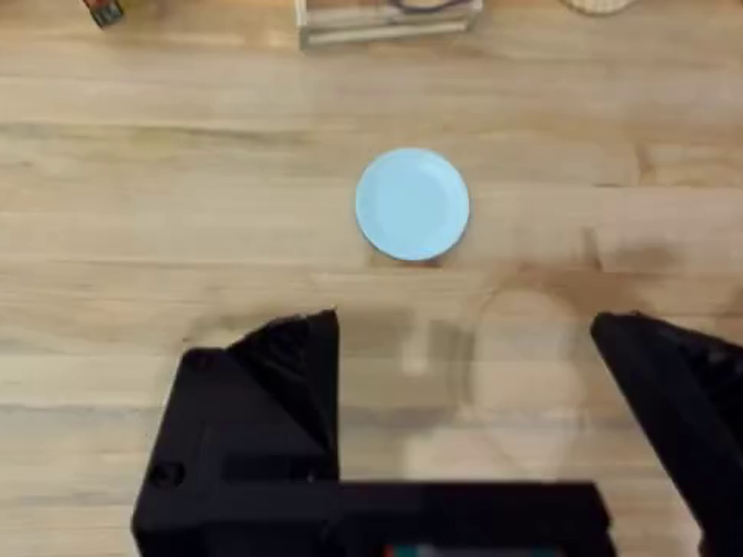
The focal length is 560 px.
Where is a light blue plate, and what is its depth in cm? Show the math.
Location: (414, 203)
Edges: (356, 205), (468, 205)
Size in the image = 468 - 356 = 112 px
Physical size: about 11.2 cm
Depth = focal length * physical size / size in the image = 560 * 11.2 / 112 = 56.0 cm
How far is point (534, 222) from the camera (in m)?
0.575
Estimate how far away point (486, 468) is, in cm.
54.5
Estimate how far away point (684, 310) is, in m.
0.572
